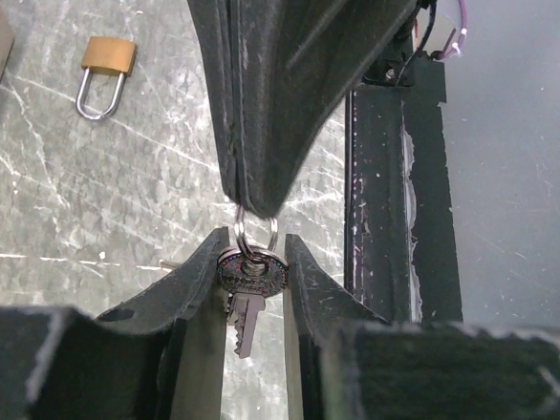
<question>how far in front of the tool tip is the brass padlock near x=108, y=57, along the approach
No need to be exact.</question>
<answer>0.36 metres</answer>
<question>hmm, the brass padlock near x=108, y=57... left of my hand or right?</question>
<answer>left</answer>
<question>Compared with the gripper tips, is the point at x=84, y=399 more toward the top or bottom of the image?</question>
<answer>bottom</answer>
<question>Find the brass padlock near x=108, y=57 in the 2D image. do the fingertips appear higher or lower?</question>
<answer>lower</answer>
